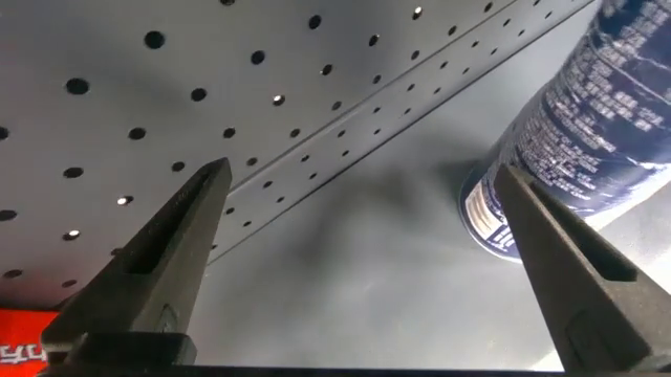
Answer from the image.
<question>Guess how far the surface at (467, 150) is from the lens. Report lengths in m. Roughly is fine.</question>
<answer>0.24 metres</answer>
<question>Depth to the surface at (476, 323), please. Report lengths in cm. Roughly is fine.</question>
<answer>20 centimetres</answer>
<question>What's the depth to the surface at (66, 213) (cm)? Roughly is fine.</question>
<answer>13 centimetres</answer>
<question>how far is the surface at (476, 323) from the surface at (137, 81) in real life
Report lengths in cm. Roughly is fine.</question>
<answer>21 centimetres</answer>
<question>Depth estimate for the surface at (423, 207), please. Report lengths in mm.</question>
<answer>226 millimetres</answer>
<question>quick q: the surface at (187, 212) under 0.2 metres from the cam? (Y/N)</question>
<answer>Y</answer>
